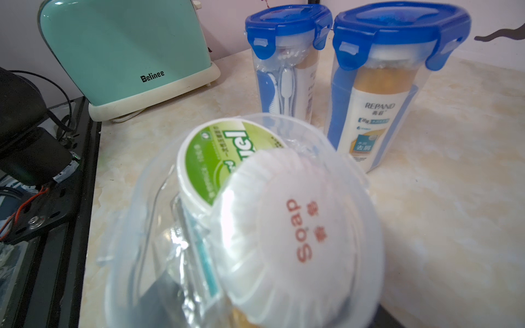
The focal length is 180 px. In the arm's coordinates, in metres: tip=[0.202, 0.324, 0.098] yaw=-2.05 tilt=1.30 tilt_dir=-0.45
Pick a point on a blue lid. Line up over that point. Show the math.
Blue lid: pixel (400, 22)
Spot straight below the gripper: (268, 305)
Error right in the picture ≈ 0.109 m
Error up in the picture ≈ 0.121 m
Picture right, in the arm's axes = (cos(yaw), sin(yaw)) = (cos(-2.05), sin(-2.05)) = (-0.461, -0.887)
Picture up, in the arm's axes = (-sin(yaw), cos(yaw)) = (0.887, -0.461)
Move = error right × picture right + error up × picture up = 0.109 × (-0.461, -0.887) + 0.121 × (0.887, -0.461) = (0.057, -0.152) m
New position = tip + move = (0.202, 0.324) + (0.057, -0.152) = (0.259, 0.172) m
Length of the move = √(0.057² + (-0.152)²) = 0.162 m
Lined up before moving (within 0.02 m)? 0.162 ≥ 0.02, so no
